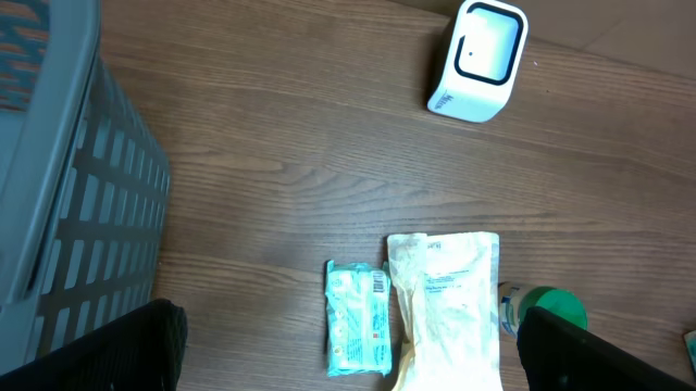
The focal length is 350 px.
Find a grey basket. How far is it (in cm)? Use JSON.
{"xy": [85, 164], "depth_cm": 18.4}
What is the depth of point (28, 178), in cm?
12.9
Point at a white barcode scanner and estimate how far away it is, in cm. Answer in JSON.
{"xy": [476, 61], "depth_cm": 41.6}
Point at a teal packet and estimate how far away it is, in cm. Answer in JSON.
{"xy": [359, 282], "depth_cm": 40.3}
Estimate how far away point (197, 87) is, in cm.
42.7
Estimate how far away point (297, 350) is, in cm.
40.2
